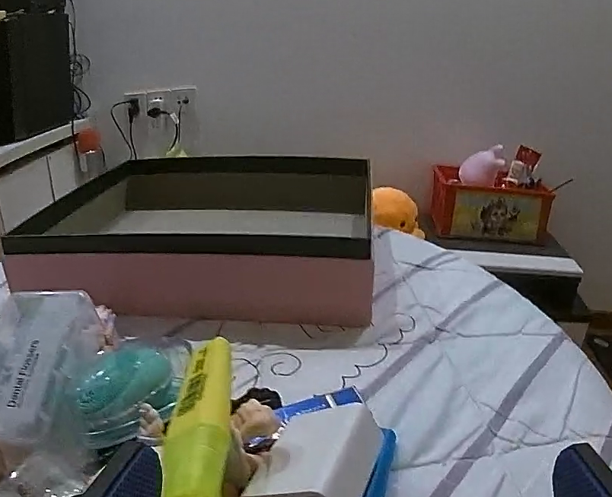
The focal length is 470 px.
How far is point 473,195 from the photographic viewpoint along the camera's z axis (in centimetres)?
119.5

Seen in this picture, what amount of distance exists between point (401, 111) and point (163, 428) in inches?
51.31

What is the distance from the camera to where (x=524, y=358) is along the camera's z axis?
251mm

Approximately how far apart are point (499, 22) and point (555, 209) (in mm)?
633

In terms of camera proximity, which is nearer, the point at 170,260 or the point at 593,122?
the point at 170,260

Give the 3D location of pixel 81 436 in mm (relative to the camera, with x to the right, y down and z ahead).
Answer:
(-109, 84, 191)

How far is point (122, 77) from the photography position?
53.52 inches

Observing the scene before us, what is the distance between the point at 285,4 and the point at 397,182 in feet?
2.11

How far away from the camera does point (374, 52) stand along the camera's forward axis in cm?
127.4

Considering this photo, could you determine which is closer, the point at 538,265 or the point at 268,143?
the point at 538,265

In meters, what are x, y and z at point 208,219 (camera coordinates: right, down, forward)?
(-0.099, -0.031, 0.475)

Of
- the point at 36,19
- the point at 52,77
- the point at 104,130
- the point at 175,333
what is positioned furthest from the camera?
the point at 104,130

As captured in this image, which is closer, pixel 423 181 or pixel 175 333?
pixel 175 333

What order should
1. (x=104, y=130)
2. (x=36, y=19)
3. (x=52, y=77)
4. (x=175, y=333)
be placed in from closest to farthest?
(x=175, y=333) < (x=36, y=19) < (x=52, y=77) < (x=104, y=130)

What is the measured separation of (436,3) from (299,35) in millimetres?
404

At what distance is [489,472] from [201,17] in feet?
4.64

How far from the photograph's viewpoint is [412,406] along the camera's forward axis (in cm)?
22.0

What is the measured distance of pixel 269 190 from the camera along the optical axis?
1.626 feet

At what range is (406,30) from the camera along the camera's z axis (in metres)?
1.24

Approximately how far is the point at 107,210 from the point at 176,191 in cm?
8.0

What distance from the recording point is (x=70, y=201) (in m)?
0.40

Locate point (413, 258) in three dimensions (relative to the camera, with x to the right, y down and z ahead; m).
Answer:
(0.089, 0.008, 0.382)

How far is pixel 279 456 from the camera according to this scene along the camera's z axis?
16.3cm
